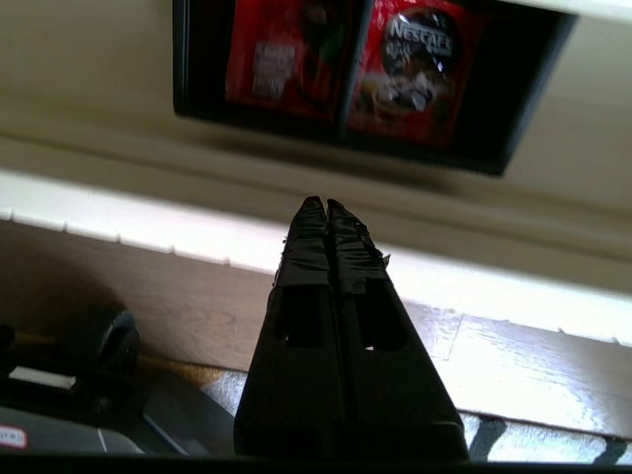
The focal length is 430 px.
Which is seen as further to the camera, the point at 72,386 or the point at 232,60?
the point at 72,386

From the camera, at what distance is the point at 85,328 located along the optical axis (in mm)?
546

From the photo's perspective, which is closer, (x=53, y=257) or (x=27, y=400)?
(x=27, y=400)

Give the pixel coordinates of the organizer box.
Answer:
[369, 66]

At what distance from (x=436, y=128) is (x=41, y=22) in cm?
22.9

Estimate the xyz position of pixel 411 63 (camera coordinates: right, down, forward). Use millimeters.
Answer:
(51, -93, 230)

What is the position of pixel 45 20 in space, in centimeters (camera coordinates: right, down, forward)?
(-15.2, -12.1, 22.6)

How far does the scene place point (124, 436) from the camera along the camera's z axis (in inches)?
15.42

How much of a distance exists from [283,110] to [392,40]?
0.220 ft

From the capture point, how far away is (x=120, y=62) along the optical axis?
23.0 cm

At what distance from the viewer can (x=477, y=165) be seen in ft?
0.694

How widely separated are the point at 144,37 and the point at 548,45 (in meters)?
0.199

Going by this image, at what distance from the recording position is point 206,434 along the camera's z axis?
0.486 metres

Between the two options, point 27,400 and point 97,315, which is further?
point 97,315

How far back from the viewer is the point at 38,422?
1.290 feet

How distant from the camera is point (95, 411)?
0.413m

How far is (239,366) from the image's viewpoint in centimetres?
63.3

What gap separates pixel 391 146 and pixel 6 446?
0.465 meters
